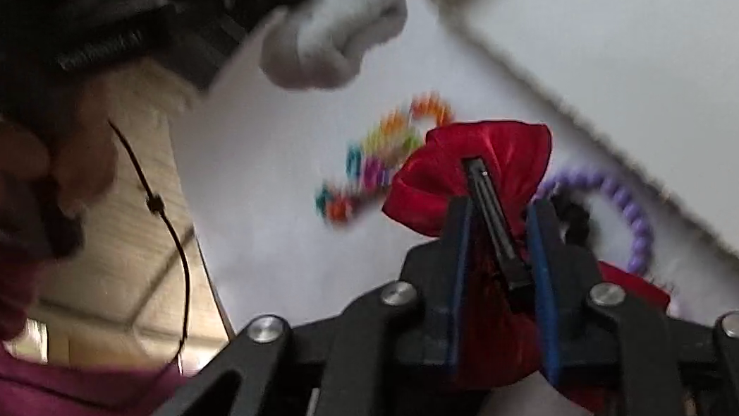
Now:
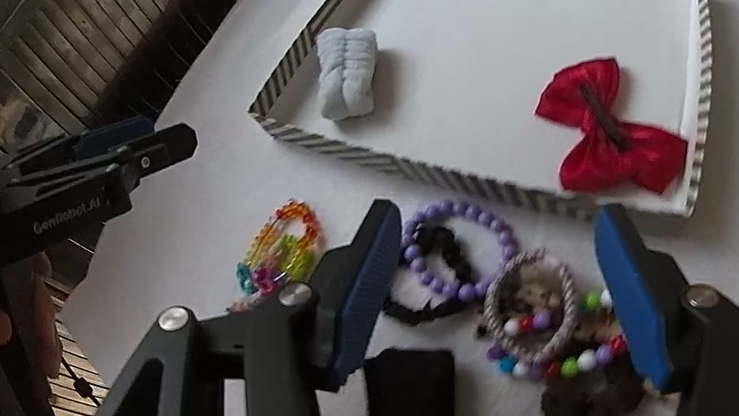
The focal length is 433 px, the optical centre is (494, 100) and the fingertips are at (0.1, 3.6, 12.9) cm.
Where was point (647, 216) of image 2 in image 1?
out of view
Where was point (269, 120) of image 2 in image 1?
out of view
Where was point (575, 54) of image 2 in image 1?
out of view
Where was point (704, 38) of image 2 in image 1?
out of view
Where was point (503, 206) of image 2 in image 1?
[657, 209]
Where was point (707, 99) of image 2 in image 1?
out of view
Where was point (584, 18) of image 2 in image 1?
out of view
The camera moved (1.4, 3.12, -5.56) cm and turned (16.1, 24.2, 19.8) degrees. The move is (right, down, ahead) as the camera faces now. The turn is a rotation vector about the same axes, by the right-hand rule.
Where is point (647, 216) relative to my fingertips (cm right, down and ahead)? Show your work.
Same point in image 1: out of view, so can't triangulate
Estimated depth ≈ 21.6 cm
Right of the camera ≈ 8.2 cm
Down from the camera ≈ 6.2 cm
From the fingertips = (right, down, depth) − fingertips = (8.2, 6.2, 21.6) − (0.1, 3.6, 12.9) = (8.1, 2.6, 8.7) cm
Would closing now pinch that exact spot? no
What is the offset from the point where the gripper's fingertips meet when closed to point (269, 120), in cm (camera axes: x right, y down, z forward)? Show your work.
Same point in image 1: out of view, so can't triangulate
Estimated depth ≈ 30.3 cm
Right of the camera ≈ -17.5 cm
Down from the camera ≈ 1.6 cm
From the fingertips = (right, down, depth) − fingertips = (-17.5, 1.6, 30.3) − (0.1, 3.6, 12.9) = (-17.6, -2.0, 17.4) cm
Would closing now pinch that exact spot? no
